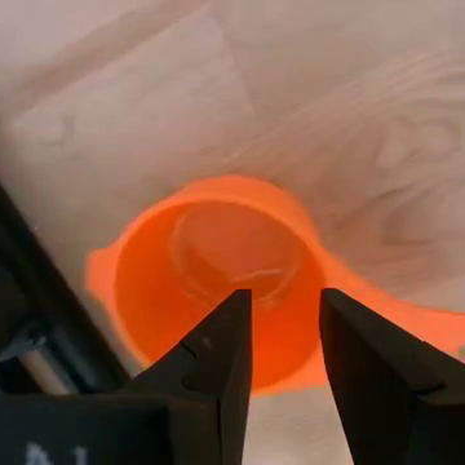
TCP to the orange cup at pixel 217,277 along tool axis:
0.072 m
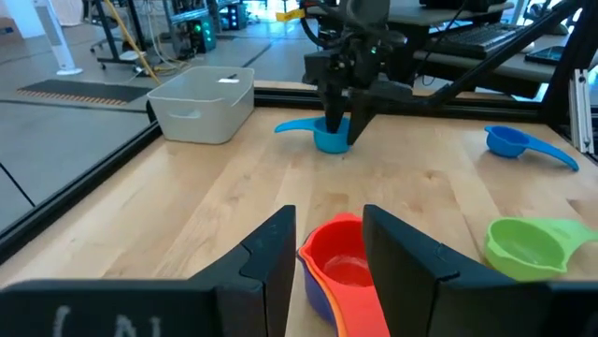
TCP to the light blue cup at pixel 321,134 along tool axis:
0.376 m
